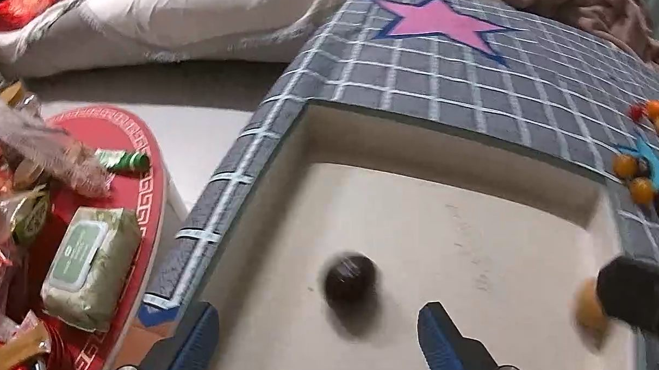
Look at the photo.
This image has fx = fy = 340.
Planning a pinch grasp: is the dark brown round fruit at pixel (349, 280) narrower than the 6 cm finger gap?
Answer: yes
